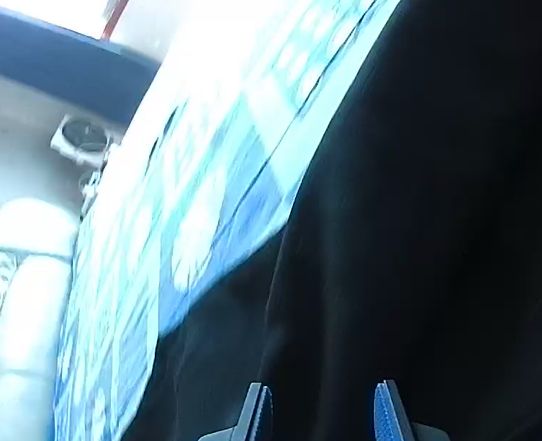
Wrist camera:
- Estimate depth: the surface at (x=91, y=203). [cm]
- Around 201.9 cm
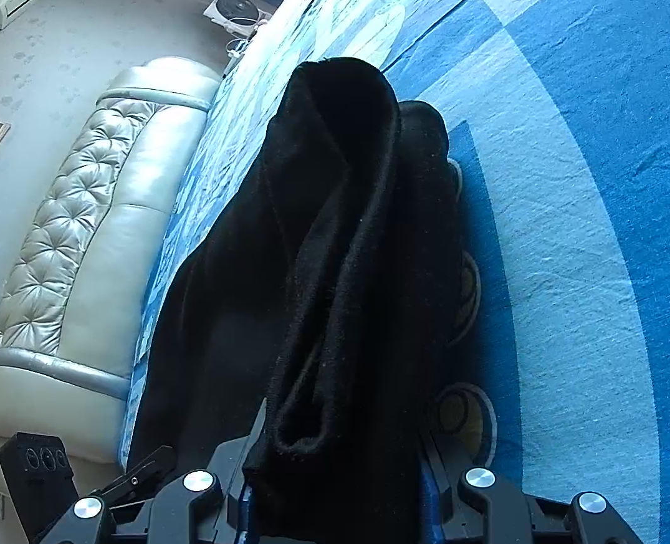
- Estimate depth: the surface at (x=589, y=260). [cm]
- Around 9.0 cm
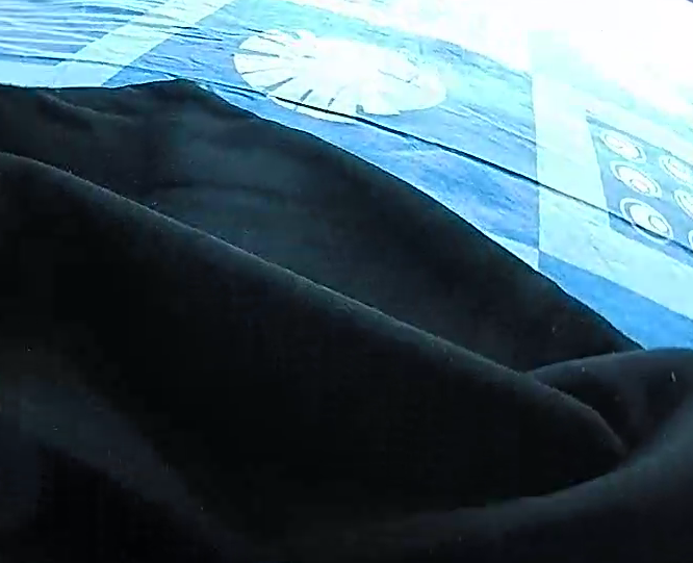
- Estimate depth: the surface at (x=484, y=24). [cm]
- Around 54.8 cm
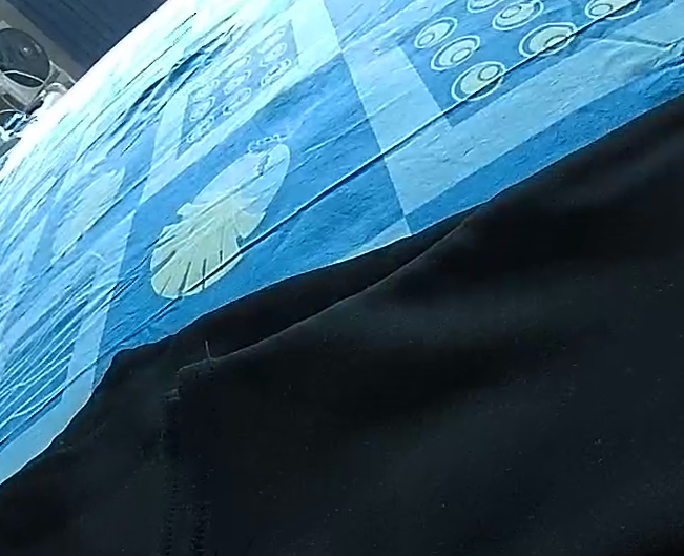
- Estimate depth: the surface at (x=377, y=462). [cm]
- Around 17.9 cm
